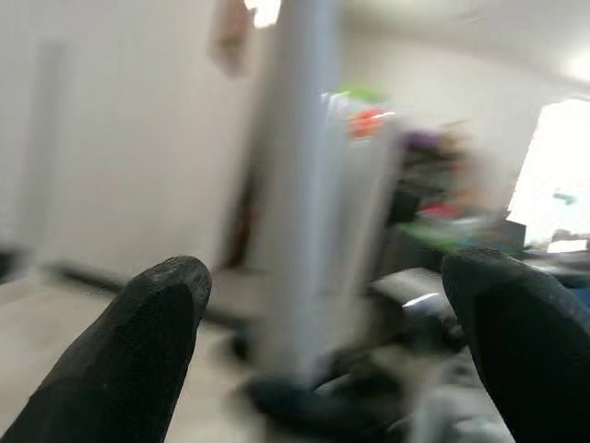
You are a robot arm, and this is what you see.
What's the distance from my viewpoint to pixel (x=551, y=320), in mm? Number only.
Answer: 65
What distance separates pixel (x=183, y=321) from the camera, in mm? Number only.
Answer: 80
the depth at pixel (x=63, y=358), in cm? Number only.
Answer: 6
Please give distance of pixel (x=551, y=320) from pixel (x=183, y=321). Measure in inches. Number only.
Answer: 3
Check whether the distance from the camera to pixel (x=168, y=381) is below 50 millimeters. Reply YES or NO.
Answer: NO
